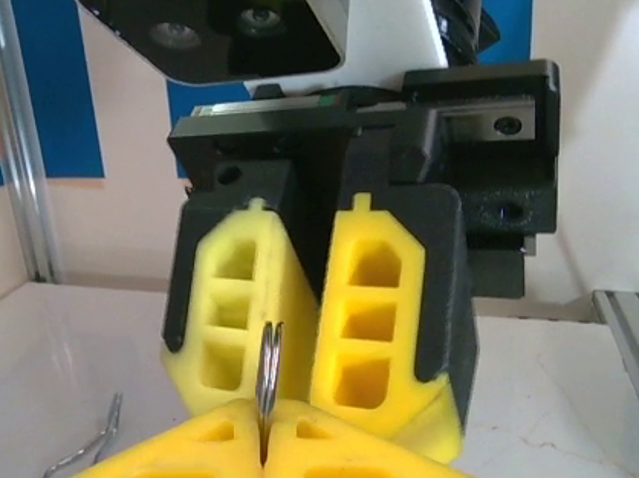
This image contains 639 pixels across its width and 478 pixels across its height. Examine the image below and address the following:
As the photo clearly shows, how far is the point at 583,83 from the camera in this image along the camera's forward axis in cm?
61.9

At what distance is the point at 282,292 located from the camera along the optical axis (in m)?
0.131

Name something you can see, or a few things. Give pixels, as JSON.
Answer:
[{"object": "thin split ring", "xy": [268, 367]}]

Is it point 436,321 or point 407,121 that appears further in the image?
point 407,121

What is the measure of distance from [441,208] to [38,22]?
2.530 feet

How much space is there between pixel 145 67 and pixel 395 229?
0.676 m

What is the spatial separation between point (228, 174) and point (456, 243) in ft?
0.204

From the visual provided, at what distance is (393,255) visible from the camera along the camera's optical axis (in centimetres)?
12.4

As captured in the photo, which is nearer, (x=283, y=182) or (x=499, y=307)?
(x=283, y=182)

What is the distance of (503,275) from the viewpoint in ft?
0.546

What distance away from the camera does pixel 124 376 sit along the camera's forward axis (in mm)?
569

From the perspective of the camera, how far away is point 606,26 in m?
0.596

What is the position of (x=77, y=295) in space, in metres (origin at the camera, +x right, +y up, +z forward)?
(-0.308, -0.073, 0.742)

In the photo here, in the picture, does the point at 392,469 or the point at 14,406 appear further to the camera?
the point at 14,406

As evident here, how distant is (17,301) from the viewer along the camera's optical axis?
28.74 inches

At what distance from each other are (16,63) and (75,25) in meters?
0.106

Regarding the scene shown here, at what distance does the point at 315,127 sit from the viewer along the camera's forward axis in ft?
0.463

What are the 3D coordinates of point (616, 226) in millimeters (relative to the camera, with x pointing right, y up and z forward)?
(312, 14, 666)
